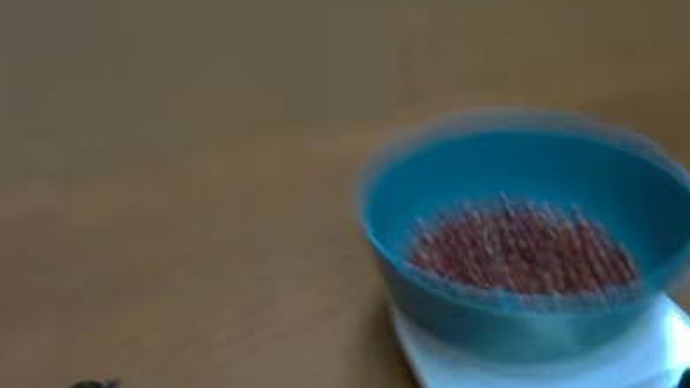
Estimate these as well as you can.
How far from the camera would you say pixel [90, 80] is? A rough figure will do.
~537 mm
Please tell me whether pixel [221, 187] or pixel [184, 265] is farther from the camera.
Pixel [221, 187]
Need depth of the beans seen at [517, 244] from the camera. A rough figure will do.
~330 mm
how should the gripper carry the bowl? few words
Keep it level, avoid spilling the contents
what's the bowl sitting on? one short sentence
The bowl is sitting on a flat white object.
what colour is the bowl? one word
Blue
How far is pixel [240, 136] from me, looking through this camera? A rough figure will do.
~599 mm
